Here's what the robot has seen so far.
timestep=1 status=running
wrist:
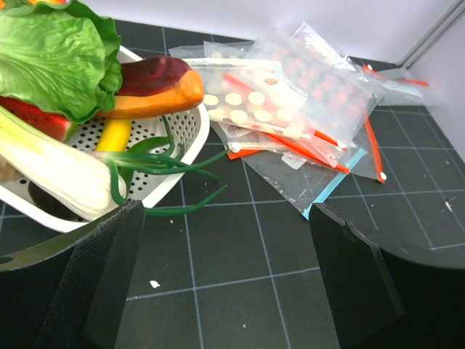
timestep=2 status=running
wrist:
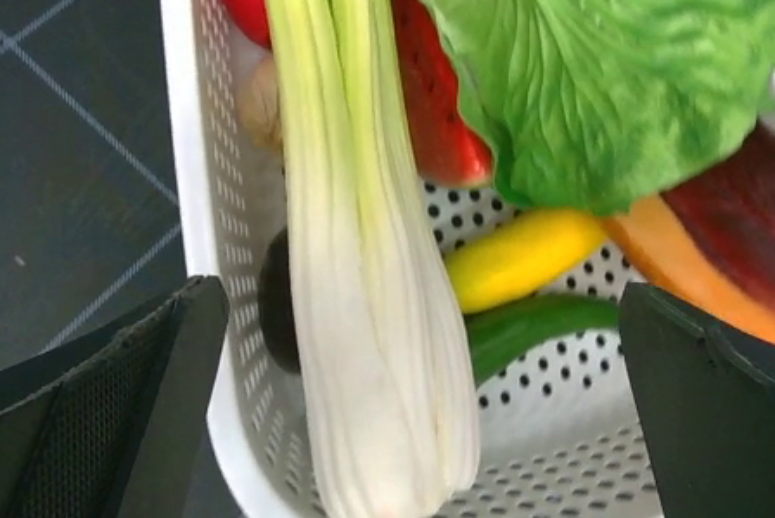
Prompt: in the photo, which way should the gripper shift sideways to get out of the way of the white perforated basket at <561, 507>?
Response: left

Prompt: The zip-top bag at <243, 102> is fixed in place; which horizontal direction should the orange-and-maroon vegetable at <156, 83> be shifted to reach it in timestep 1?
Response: right

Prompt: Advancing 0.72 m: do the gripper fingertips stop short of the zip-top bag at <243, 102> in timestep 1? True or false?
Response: false

